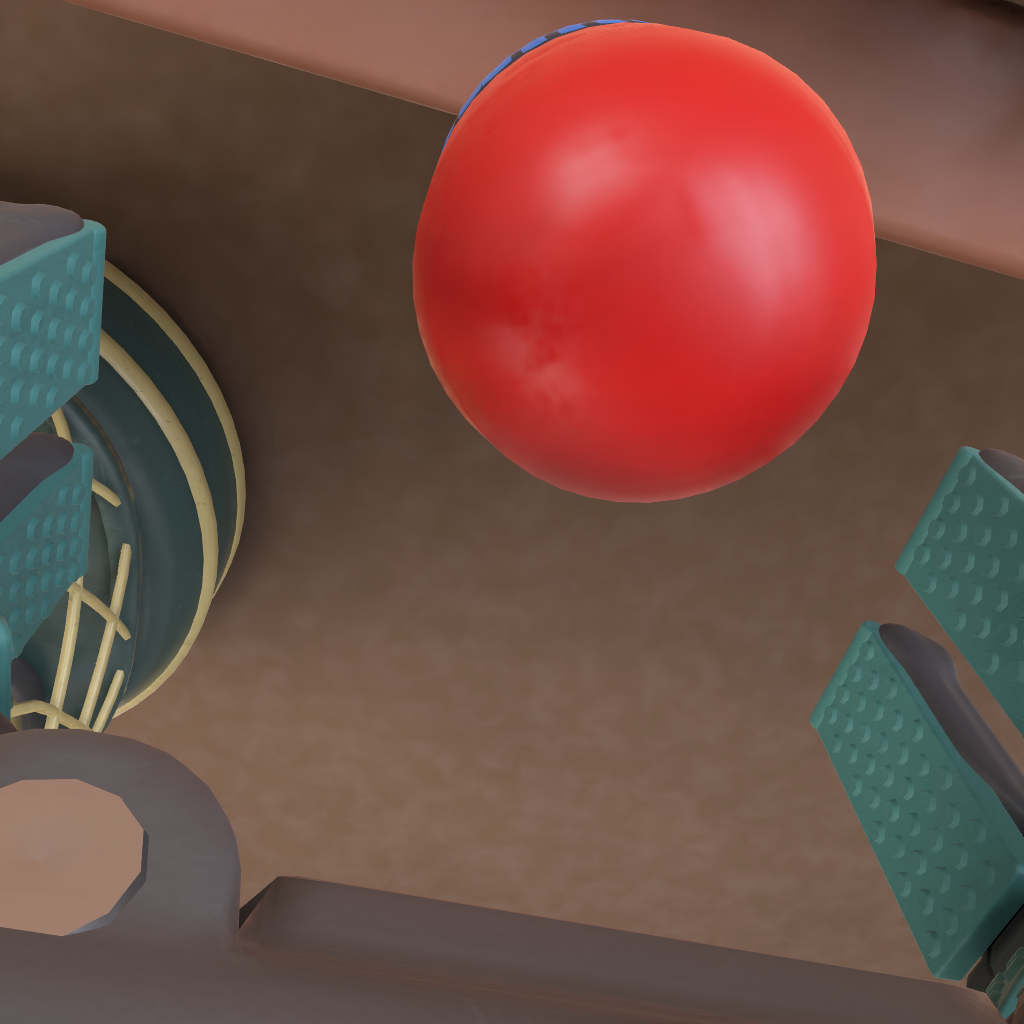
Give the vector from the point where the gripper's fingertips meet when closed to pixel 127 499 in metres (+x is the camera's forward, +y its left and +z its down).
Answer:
(0.657, 0.328, -0.010)

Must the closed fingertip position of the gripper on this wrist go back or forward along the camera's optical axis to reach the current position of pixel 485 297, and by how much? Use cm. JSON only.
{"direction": "back", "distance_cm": 3.7}

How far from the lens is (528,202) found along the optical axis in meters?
0.087

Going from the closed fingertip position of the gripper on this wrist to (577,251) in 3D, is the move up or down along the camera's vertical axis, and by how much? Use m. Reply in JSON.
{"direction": "up", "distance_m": 0.024}

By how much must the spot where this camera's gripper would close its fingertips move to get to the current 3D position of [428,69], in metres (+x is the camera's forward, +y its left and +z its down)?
(0.057, 0.017, -0.089)

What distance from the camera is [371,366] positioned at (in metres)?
0.973

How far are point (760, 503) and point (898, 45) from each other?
2.964 ft

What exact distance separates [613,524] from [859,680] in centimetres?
93.7

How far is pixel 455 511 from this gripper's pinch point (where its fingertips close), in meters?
0.933

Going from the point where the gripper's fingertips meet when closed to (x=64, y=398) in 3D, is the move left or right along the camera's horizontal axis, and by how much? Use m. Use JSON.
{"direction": "left", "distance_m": 0.053}

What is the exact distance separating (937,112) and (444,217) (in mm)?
147

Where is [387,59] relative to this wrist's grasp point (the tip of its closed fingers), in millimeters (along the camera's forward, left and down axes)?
(56, 25, -90)

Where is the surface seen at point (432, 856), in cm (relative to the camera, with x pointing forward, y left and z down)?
(133.8, 11.5, 50.0)

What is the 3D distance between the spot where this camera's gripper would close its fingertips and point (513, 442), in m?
0.028

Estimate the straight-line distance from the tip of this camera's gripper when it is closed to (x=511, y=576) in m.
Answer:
0.978

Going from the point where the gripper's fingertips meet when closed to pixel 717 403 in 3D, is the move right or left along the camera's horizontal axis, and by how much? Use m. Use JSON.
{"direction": "right", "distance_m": 0.021}

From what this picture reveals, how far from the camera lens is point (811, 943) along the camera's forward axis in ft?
4.748

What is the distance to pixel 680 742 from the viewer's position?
123.8cm

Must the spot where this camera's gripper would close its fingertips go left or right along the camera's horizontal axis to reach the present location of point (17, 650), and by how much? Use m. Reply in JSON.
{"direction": "left", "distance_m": 0.060}

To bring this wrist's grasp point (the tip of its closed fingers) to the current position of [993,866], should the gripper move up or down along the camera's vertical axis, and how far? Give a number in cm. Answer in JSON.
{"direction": "down", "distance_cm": 4.0}
